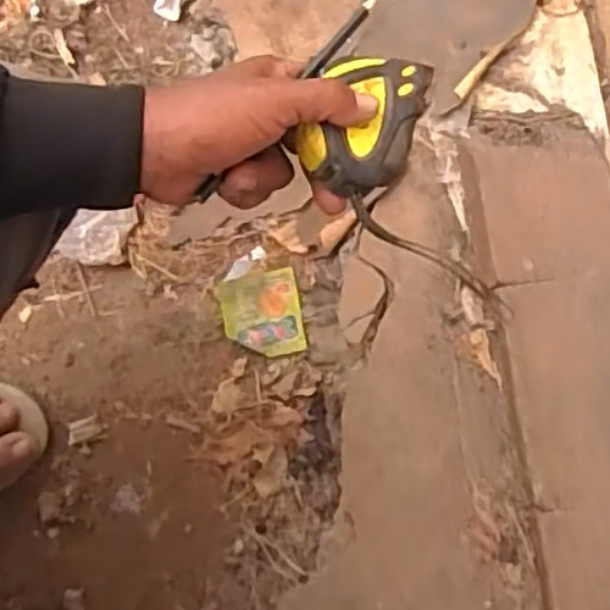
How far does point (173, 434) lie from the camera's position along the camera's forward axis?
803mm

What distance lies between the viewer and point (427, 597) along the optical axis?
0.728 metres

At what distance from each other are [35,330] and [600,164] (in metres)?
0.561

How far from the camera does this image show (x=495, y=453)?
720 millimetres

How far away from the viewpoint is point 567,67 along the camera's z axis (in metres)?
0.756

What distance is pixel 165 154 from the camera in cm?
40.3

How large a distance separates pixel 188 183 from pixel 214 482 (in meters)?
0.429

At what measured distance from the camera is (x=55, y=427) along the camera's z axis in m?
0.813

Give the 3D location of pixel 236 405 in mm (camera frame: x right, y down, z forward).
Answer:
(-64, 87, 798)

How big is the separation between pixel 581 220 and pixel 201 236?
36.0 cm

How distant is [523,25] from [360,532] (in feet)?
1.617

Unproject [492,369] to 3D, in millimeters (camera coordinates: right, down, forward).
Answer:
(164, 50, 731)

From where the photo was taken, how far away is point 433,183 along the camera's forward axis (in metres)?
0.763

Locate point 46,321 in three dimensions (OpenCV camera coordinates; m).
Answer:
(-0.255, 0.010, 0.830)

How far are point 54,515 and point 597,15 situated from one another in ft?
2.270

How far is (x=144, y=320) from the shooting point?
2.696 feet

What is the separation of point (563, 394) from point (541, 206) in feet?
0.506

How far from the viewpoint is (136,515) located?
79.8cm
